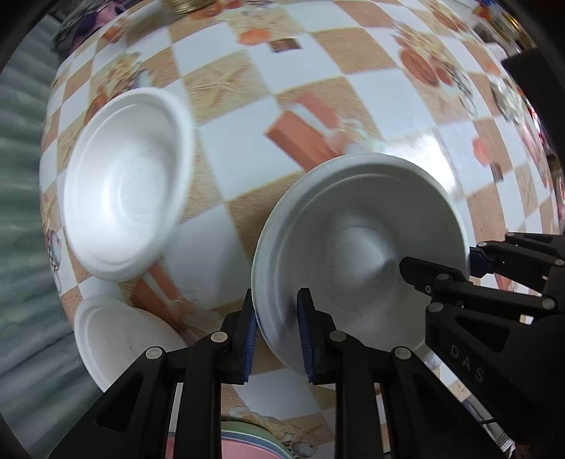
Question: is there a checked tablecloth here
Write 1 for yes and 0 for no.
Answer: 1

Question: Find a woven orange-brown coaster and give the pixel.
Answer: I can't answer that: there isn't a woven orange-brown coaster in the photo.

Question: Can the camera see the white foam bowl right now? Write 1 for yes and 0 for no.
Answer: 1

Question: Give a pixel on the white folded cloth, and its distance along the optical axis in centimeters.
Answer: I can't spot any white folded cloth.

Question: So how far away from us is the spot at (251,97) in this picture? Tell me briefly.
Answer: Seen from the camera, the spot at (251,97) lies at a depth of 13.2 centimetres.

